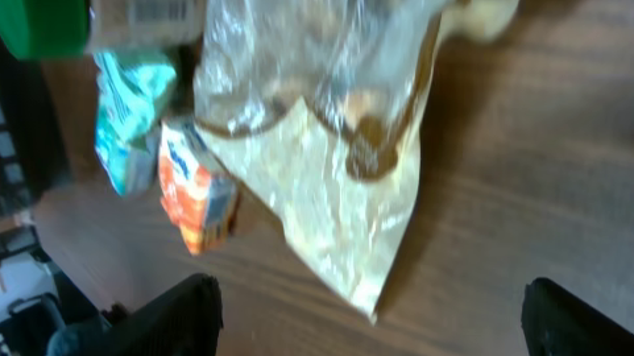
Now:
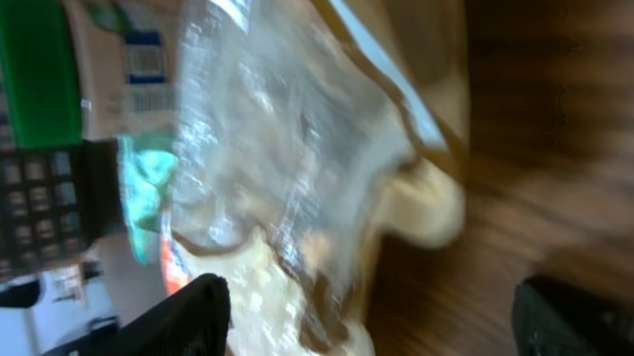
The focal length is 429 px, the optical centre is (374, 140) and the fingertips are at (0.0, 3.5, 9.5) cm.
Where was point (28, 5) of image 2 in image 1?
out of view
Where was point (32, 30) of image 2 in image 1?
out of view
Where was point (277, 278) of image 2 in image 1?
[319, 137]
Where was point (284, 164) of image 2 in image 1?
[327, 35]
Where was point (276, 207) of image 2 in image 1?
[319, 77]
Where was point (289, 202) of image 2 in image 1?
[334, 69]
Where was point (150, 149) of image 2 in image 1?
[144, 64]
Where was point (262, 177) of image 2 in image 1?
[301, 53]
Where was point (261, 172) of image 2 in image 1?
[299, 49]
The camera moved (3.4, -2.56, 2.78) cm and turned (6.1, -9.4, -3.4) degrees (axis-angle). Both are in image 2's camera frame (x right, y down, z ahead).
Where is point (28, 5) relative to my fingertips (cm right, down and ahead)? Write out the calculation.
In image 1: out of view, so can't triangulate
Depth ≈ 16.6 cm
Right of the camera ≈ -13.6 cm
Down from the camera ≈ -5.3 cm
Offset = (right, down, depth) - fingertips = (-13.6, -5.3, 16.6) - (0.0, 3.5, 9.5) = (-13.6, -8.8, 7.1) cm
Between the fingers? no
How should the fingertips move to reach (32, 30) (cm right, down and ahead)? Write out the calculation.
In image 1: out of view, so can't triangulate
Depth ≈ 16.2 cm
Right of the camera ≈ -13.1 cm
Down from the camera ≈ -4.2 cm
Offset = (right, down, depth) - fingertips = (-13.1, -4.2, 16.2) - (0.0, 3.5, 9.5) = (-13.1, -7.7, 6.7) cm
Between the fingers? no
